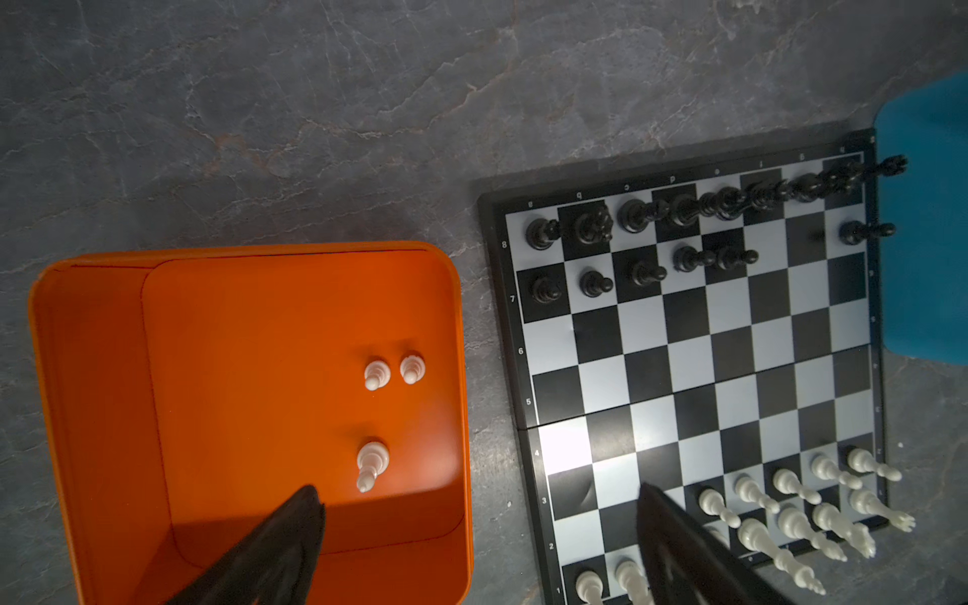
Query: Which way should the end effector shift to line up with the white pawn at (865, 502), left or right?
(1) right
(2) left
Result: 1
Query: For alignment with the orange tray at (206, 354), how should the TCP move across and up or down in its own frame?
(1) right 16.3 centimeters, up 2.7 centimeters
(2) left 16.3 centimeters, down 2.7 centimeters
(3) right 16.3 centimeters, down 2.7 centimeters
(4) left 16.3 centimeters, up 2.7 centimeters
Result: 2
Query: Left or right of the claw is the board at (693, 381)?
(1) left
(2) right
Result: 2
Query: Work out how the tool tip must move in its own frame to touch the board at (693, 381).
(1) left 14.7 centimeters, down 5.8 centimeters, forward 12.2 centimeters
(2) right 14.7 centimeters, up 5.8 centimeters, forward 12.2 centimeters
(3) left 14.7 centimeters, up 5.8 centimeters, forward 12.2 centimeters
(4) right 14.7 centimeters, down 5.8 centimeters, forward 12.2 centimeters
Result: 4
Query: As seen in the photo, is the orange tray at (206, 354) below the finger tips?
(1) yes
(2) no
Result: 2
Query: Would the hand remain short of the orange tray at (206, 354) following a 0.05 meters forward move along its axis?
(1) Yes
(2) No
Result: 1
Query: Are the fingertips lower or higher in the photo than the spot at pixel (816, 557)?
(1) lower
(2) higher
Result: 2
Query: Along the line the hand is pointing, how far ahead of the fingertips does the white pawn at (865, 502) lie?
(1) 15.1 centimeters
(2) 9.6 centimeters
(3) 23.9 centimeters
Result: 2
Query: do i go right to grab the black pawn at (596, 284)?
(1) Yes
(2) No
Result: 1
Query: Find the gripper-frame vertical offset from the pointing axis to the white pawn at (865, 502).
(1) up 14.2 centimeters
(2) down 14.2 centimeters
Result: 2
